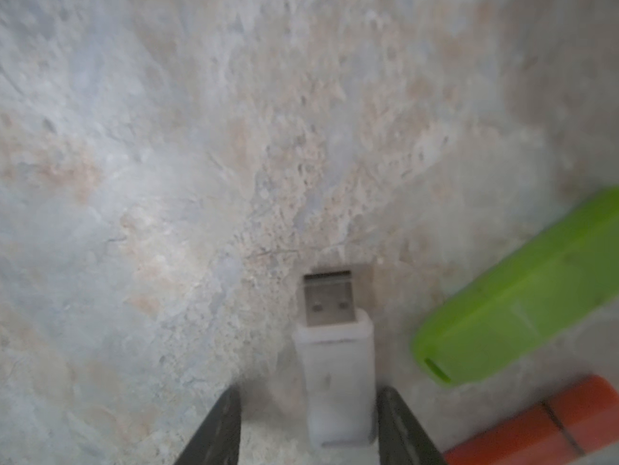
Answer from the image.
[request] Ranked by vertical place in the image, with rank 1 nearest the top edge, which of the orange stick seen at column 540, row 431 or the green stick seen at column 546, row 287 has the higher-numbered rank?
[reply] the orange stick
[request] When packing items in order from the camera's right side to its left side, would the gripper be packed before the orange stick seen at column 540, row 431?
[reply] no
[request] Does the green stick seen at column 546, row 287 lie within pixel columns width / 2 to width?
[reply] yes
